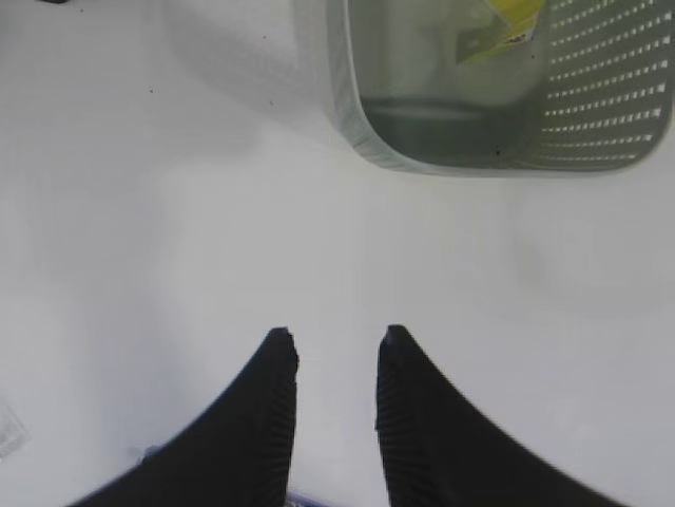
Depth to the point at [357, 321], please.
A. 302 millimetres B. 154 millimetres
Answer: A
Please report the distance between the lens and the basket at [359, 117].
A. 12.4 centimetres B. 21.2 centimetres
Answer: B
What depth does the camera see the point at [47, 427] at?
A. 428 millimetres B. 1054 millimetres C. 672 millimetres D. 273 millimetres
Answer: D
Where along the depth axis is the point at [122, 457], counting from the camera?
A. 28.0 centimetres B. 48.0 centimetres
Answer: A
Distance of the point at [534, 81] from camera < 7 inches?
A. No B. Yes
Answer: A
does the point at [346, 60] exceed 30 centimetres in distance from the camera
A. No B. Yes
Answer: A
